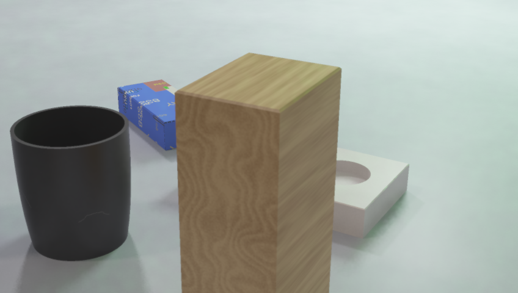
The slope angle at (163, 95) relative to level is 0 deg.
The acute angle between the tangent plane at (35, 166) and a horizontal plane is 89 deg.
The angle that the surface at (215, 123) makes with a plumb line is 0 deg.
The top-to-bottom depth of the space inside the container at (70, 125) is 55 millimetres.
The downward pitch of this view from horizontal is 24 deg.
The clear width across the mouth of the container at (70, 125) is 51 millimetres.
